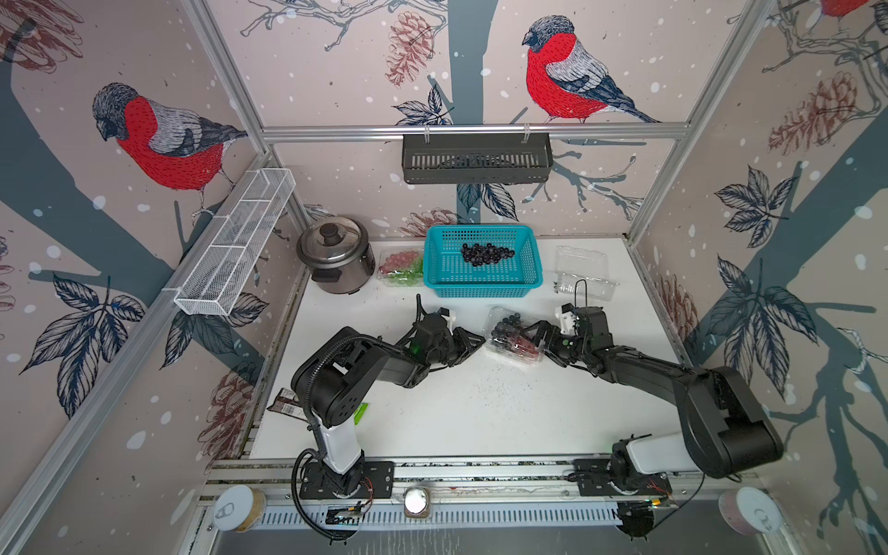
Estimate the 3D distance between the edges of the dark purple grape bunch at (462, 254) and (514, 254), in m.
0.18
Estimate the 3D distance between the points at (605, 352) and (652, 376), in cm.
13.0
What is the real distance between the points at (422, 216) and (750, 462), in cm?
102.3
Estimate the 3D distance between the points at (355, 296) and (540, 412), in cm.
64.4
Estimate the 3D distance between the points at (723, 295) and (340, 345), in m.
0.89
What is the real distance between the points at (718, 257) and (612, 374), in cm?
45.0
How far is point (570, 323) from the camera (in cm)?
85.4
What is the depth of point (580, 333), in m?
0.76
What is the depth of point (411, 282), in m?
1.08
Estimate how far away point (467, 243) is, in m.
1.17
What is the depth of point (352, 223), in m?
1.03
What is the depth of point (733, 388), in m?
0.47
